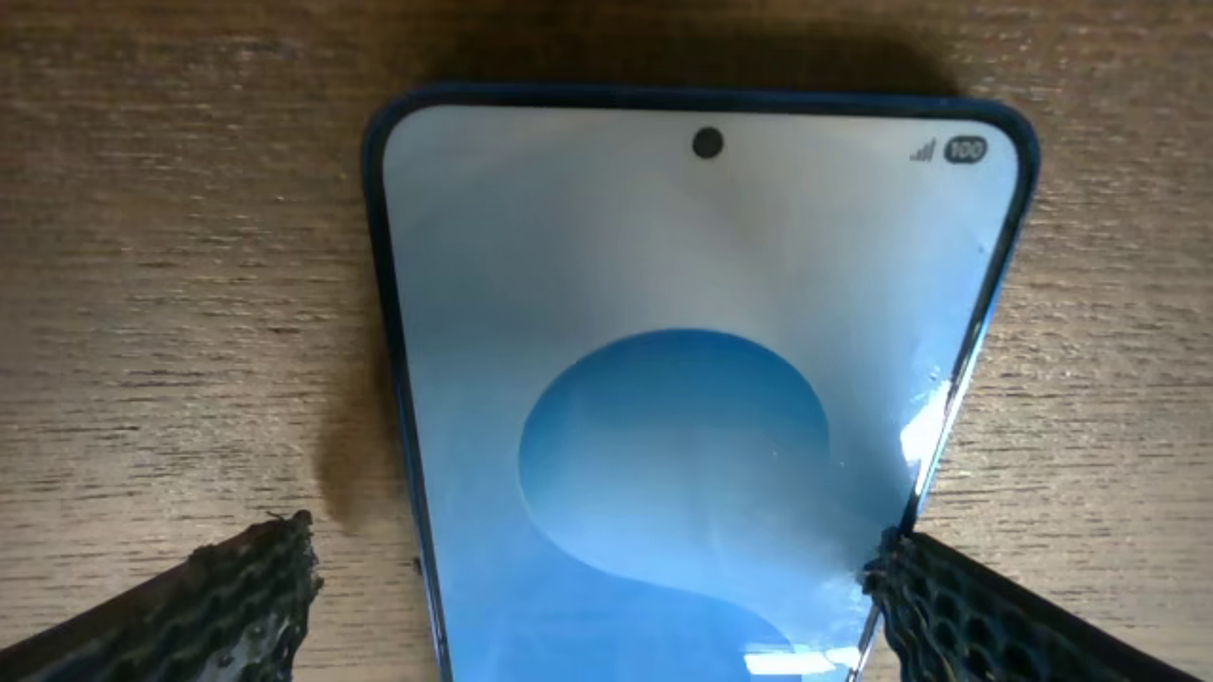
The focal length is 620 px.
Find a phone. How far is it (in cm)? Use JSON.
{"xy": [692, 266], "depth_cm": 7.5}
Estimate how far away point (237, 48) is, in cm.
7.1
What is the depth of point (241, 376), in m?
0.09
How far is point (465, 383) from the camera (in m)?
0.08
